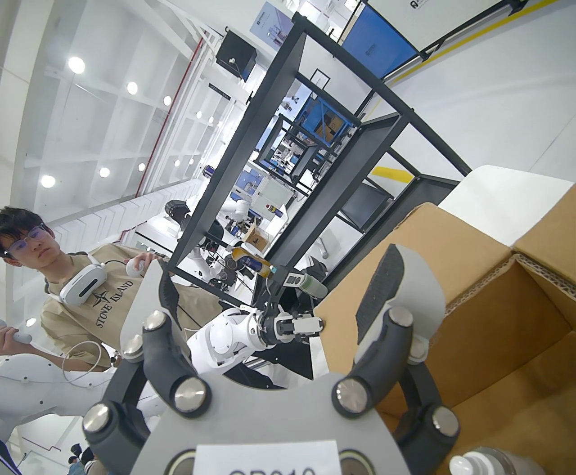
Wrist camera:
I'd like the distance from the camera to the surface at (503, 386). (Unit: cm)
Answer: The camera is 22.4cm from the surface at (503, 386).
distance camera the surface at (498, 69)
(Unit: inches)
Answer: Around 49.4in.
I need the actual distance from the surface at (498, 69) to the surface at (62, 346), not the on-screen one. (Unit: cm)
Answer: Just about 272.4cm.
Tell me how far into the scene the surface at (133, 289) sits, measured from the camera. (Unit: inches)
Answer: 32.9in.
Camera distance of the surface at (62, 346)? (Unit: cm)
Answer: 69.7cm from the camera.
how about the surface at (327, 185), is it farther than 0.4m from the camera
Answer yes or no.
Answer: Yes
